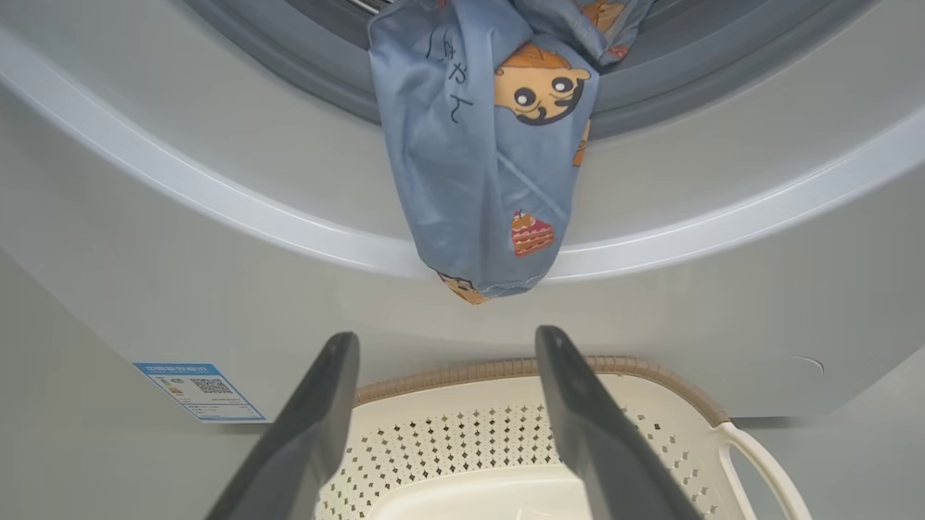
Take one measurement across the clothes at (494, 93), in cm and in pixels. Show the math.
Physical size ≈ 10.2 cm
Opposite edges: (369, 40), (588, 133)
Apparent size = √((588 − 369)² + (133 − 40)²) = 238 px
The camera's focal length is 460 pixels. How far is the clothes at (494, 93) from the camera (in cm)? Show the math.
Depth = focal length × physical size / apparent size = 460 × 10.2 / 238 = 19.7 cm
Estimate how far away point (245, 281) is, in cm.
26.7
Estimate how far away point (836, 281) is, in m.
0.24
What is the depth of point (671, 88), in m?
0.19
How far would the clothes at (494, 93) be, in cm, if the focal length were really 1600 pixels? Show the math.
Depth = focal length × physical size / apparent size = 1600 × 10.2 / 238 = 68.6 cm
